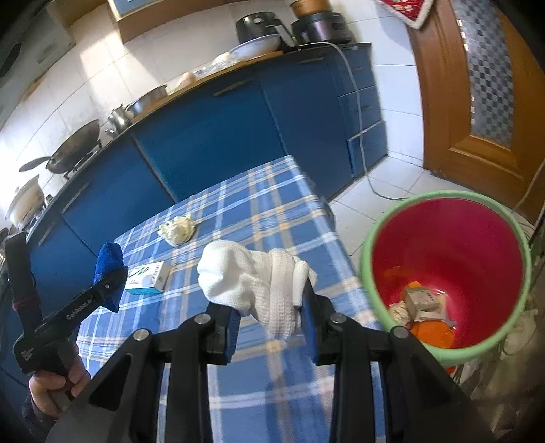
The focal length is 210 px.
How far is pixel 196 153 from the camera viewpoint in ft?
2.112

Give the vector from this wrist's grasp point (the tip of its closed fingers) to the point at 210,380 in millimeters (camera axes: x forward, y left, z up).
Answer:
(30, 61, -118)

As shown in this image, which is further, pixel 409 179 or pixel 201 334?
pixel 409 179

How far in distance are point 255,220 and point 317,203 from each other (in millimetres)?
95

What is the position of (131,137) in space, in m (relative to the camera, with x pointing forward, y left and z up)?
(0.506, 0.432, 0.276)

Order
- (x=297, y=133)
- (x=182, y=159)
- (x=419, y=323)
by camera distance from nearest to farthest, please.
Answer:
(x=419, y=323)
(x=182, y=159)
(x=297, y=133)

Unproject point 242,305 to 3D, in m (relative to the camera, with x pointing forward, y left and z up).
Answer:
(0.095, 0.014, -0.038)

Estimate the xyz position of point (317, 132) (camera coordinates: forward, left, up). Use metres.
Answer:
(0.867, -0.215, 0.423)

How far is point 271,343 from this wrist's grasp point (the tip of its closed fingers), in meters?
0.085

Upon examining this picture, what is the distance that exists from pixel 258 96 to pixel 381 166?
3.072ft

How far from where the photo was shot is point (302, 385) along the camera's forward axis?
0.438ft

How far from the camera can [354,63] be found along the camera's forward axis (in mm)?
780

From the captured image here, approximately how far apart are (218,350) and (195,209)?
1.279 feet

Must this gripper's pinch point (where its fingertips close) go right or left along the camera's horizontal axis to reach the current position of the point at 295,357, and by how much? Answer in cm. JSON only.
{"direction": "right", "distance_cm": 2.1}

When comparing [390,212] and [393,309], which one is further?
[393,309]

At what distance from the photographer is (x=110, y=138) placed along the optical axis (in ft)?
2.614

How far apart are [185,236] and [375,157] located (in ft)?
4.080

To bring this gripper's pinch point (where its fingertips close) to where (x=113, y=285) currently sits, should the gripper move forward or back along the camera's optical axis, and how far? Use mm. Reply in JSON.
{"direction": "forward", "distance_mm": 48}

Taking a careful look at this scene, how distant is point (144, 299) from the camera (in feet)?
0.921

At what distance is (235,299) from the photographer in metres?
0.094

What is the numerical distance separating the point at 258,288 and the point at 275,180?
0.302 metres

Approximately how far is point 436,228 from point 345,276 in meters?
0.226

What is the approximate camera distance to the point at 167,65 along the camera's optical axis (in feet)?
2.559

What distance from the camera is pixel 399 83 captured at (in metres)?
0.799

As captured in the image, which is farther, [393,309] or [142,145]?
[142,145]

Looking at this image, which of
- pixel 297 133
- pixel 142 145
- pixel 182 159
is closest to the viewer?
pixel 142 145

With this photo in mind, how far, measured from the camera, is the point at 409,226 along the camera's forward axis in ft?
0.924
